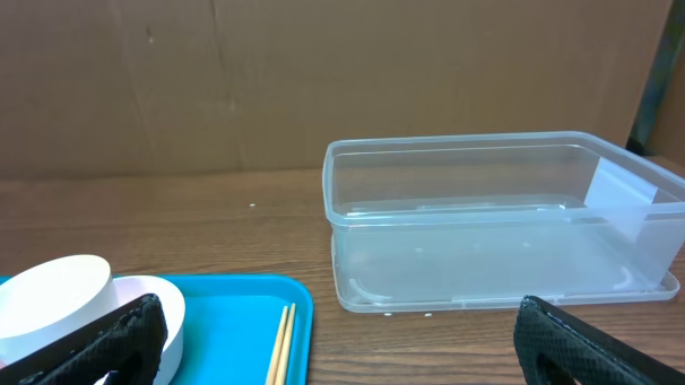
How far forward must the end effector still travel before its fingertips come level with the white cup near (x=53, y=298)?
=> Looks like 11.4 centimeters.
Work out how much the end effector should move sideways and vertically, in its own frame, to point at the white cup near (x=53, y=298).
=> Shift 19.0 centimeters left and 10.1 centimeters down.
